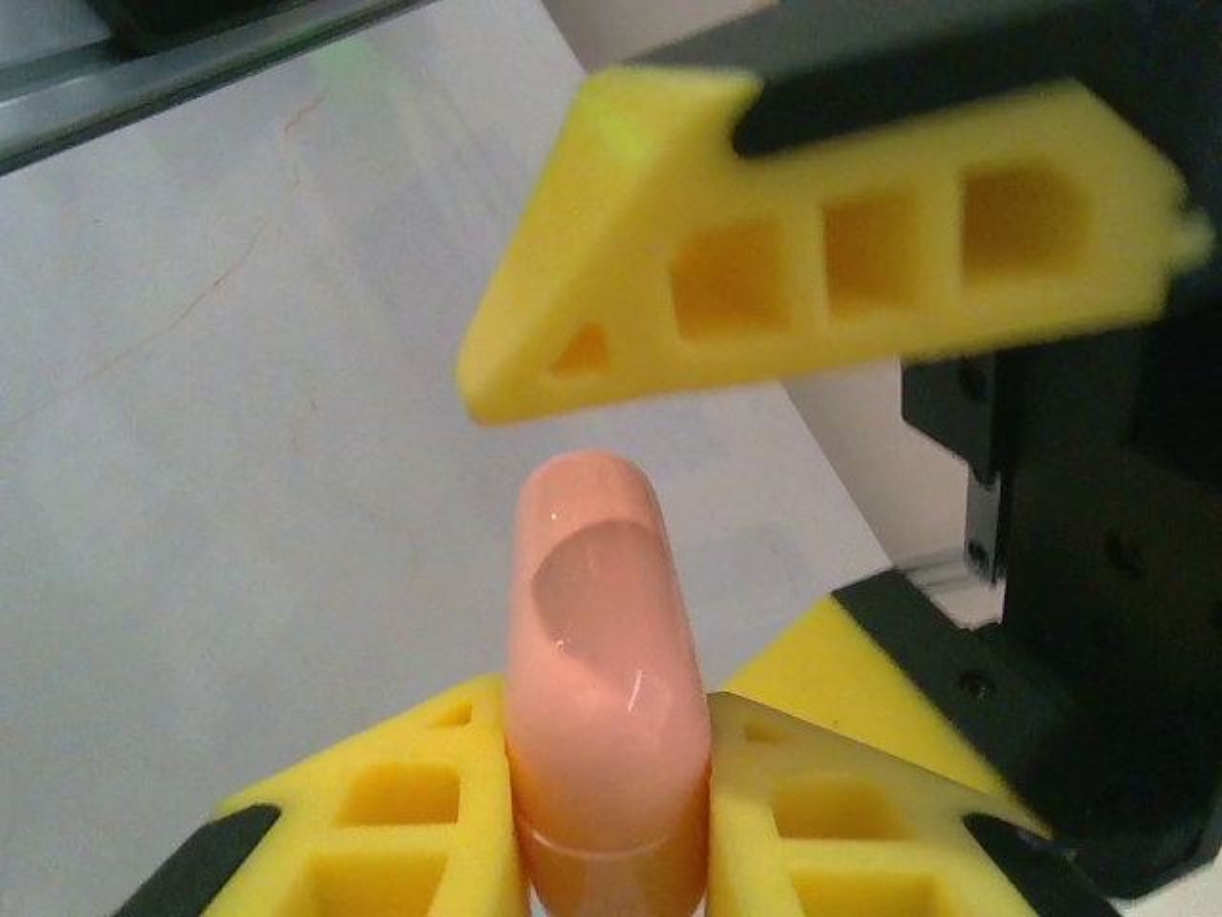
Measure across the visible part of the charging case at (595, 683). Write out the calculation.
Actual size ≈ 1.9 cm
Edges: (506, 683), (701, 683)
Apparent size = 701 − 506 = 195 px
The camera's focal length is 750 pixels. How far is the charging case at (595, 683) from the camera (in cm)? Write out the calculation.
Distance from the camera = focal length × actual size / apparent size = 750 × 1.9 / 195 = 7.3 cm
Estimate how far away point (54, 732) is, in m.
0.18
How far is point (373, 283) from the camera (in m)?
0.31
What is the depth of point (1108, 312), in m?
0.06
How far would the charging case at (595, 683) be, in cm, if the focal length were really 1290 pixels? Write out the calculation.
Distance from the camera = focal length × actual size / apparent size = 1290 × 1.9 / 195 = 12.6 cm
